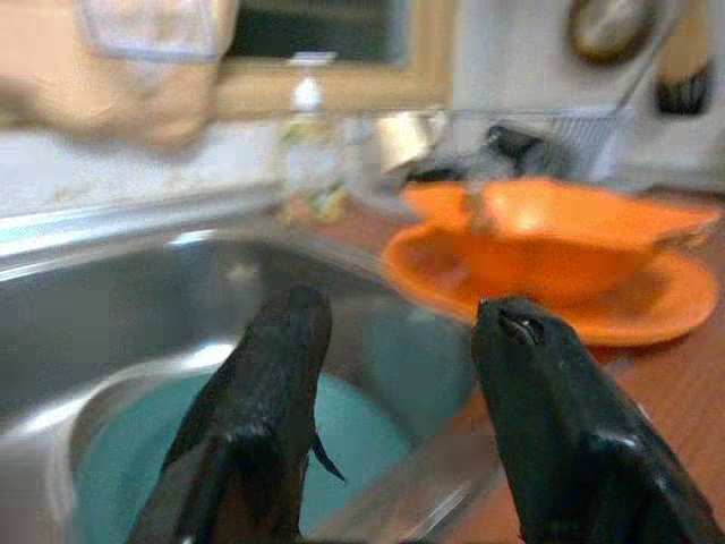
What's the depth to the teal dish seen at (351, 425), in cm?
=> 39.4 centimetres
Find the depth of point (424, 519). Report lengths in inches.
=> 6.8 inches
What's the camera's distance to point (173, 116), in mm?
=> 515 millimetres
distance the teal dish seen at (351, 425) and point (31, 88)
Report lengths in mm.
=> 434 millimetres
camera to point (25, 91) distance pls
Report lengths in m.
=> 0.431 metres
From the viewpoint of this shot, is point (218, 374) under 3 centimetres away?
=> no
